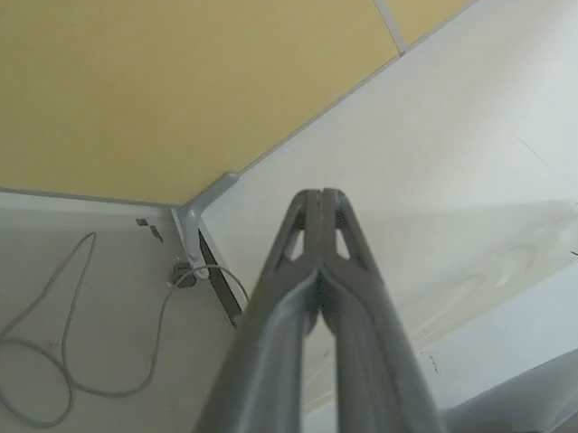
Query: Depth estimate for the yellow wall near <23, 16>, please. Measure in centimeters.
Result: 53.2
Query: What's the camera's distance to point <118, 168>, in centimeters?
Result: 88.4
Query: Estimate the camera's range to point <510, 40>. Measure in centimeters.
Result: 93.6
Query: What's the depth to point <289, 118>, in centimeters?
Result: 100.5
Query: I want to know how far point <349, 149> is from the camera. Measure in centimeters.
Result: 111.5
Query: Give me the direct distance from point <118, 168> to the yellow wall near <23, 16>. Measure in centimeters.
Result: 38.1
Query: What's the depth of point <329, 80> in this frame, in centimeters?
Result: 93.7
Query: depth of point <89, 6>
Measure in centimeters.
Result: 55.8
